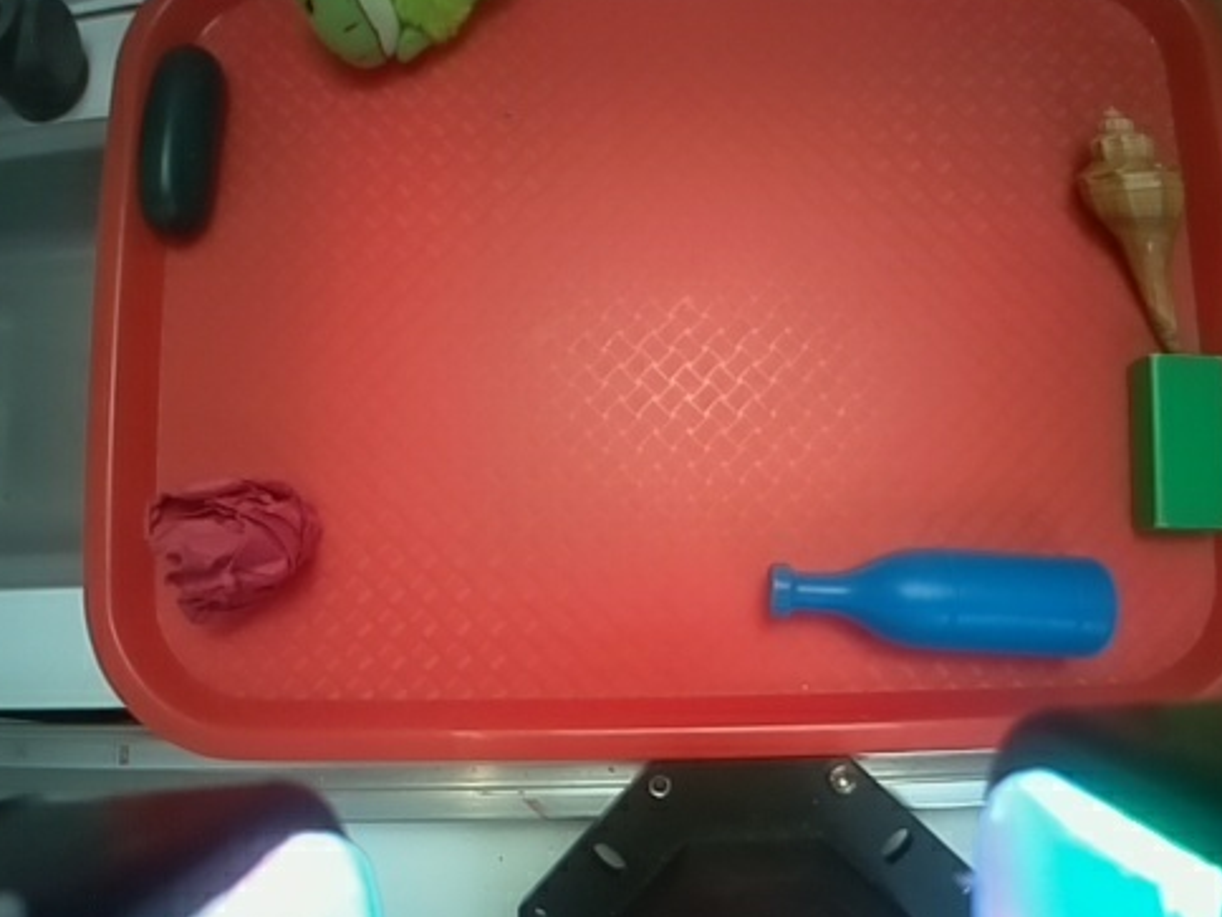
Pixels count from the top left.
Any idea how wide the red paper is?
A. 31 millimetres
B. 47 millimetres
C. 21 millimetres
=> B. 47 millimetres
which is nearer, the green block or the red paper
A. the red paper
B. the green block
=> A. the red paper
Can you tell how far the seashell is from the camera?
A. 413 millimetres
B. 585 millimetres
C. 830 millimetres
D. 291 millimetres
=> D. 291 millimetres
